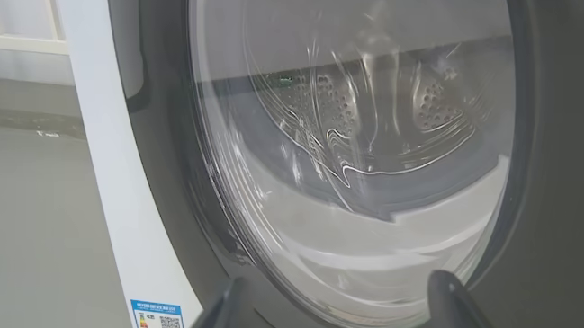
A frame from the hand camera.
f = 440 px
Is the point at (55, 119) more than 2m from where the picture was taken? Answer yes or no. No.
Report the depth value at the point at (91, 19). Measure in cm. About 43.1cm.
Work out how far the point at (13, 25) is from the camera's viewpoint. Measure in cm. About 127.7cm.
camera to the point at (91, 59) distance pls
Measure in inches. About 17.6in.
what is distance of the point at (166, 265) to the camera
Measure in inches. About 21.1in.
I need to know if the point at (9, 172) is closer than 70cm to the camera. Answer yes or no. No.
